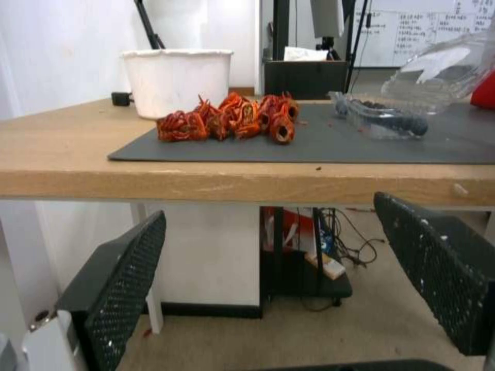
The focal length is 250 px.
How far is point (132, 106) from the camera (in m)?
0.665
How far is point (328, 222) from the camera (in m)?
1.615
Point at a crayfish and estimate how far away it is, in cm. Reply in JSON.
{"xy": [215, 124], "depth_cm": 34.0}
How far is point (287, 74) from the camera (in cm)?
68.9
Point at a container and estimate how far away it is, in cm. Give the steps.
Position in the image: (167, 78)
Endpoints: (131, 85), (228, 80)
Size in pixels = sqrt((228 - 131)**2 + (85 - 80)**2) = 97 px
True size ~ 18.9 cm
Distance = focal length * true size / size in pixels = 250 * 18.9 / 97 = 48.7 cm
